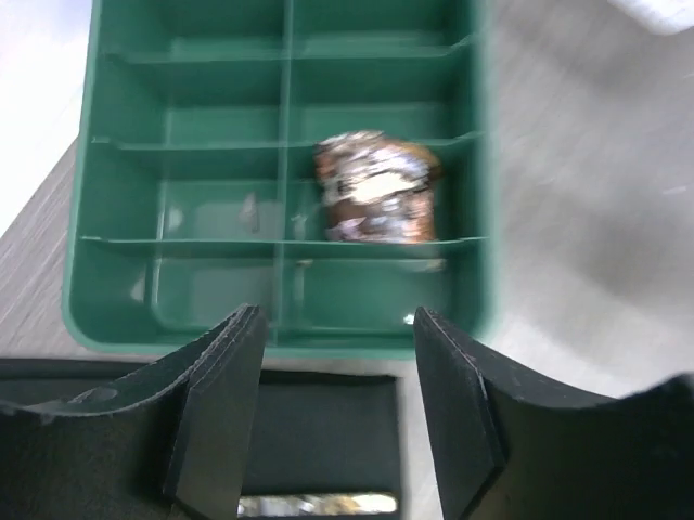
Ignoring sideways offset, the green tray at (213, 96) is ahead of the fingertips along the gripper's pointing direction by 21.2cm.
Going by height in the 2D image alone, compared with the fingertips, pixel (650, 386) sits lower.
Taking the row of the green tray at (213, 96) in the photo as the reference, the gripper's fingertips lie below it.
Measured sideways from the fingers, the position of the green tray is 9.4cm to the left.
